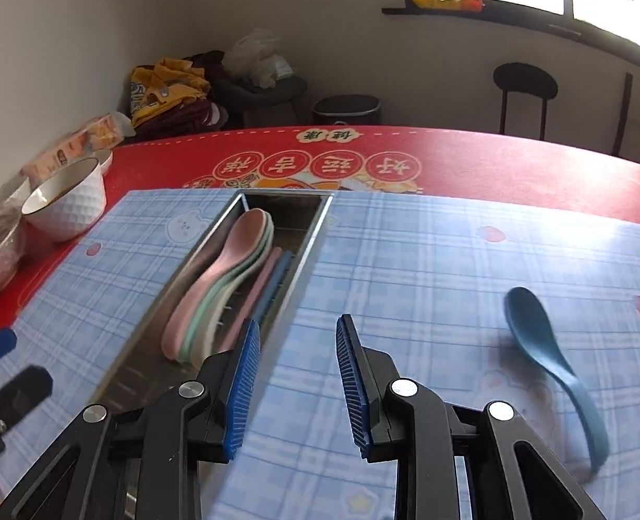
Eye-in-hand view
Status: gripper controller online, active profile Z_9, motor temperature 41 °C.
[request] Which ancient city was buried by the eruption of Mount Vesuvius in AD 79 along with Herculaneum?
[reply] Pompeii was buried by that eruption.
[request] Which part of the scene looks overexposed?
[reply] The window at the top right is blown out to bright white.
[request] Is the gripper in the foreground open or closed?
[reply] The gripper is open, with a gap between its jaws.
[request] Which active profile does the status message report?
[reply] Profile Z_9
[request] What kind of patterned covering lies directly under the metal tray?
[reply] A blue plaid cloth or mat
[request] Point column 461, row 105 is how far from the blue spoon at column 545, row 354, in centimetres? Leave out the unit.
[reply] 111.3
